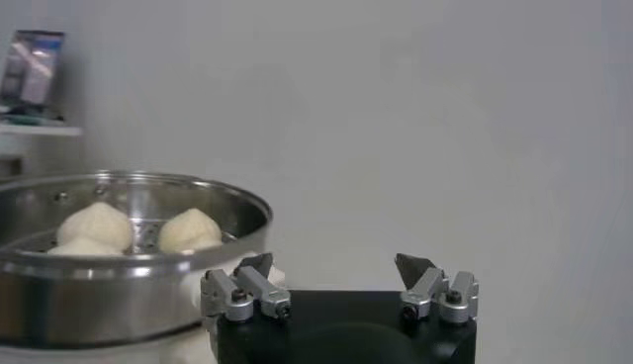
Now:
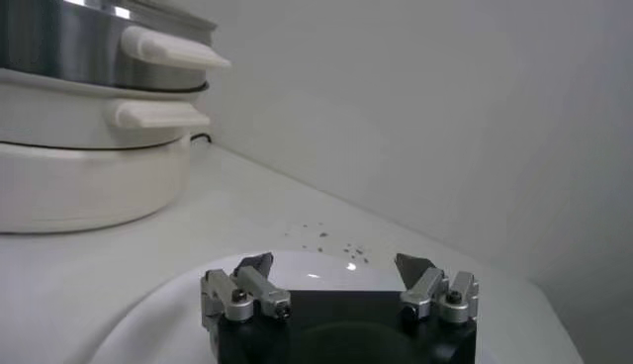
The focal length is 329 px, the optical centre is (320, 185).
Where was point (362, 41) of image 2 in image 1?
[433, 186]
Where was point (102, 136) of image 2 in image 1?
out of view
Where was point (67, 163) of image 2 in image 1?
out of view
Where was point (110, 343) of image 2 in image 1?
out of view
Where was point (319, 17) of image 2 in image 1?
[384, 163]
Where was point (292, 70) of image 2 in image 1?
[360, 216]
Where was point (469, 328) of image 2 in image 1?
on the gripper
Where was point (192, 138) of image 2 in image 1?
hidden
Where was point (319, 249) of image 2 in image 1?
out of view
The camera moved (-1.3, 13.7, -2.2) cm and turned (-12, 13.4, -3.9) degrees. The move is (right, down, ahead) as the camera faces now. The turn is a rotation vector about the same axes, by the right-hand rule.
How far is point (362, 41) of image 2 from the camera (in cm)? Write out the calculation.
Match in image 1: (433, 186)
Lens distortion: small
Without the rotation = (433, 186) rotated by (12, -13.4, 3.9) degrees = (355, 123)
Disparity in y = 123 - 41 = 82 px
Pixels from centre = 123 - 185 = -62 px
Depth = (focal length · move down - pixels from centre · move ahead) / disparity = (329 · 13.7 - (-62) · (-2.2)) / 82 = (4507.3 - 136.4) / 82 = 4370.9 / 82 = 53.3 cm
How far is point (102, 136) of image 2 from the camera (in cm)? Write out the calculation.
Match in image 1: out of view, so can't triangulate
Depth ≈ 28.2 cm
